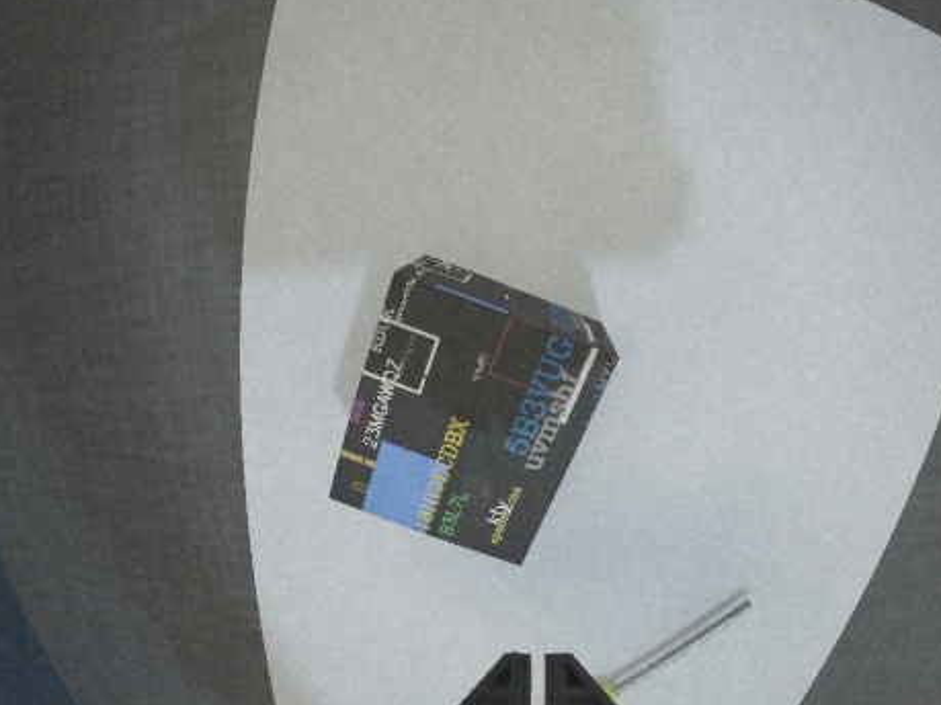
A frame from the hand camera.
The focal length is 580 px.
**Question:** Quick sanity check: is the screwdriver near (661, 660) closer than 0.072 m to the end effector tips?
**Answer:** No.

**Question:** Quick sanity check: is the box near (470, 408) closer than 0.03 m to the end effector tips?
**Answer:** No.

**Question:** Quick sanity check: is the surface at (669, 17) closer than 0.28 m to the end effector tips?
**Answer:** Yes.

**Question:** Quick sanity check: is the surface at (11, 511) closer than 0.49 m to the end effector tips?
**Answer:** Yes.

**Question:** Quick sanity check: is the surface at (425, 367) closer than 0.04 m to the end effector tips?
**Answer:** No.

